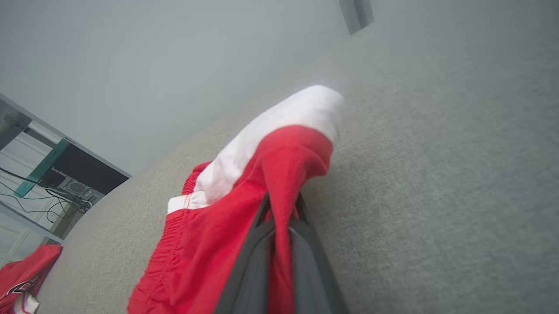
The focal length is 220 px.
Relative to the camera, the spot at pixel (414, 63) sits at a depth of 21 centimetres.
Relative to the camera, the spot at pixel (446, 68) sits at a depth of 18 centimetres.
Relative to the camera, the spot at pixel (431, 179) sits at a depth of 13 centimetres.
